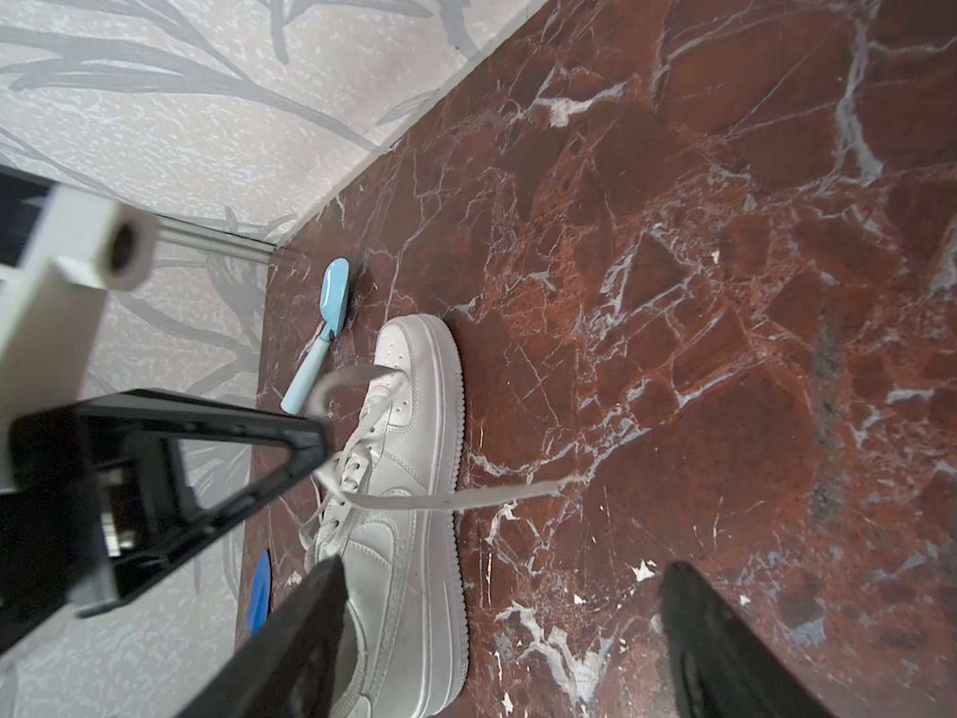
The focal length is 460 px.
how far do the fingers have to go forward to get to the sneaker
I need it in centimetres. Digits only. Answer: 17
distance left right from fingers to the sneaker, in centimetres? Digits only. Positive means right. Answer: -8
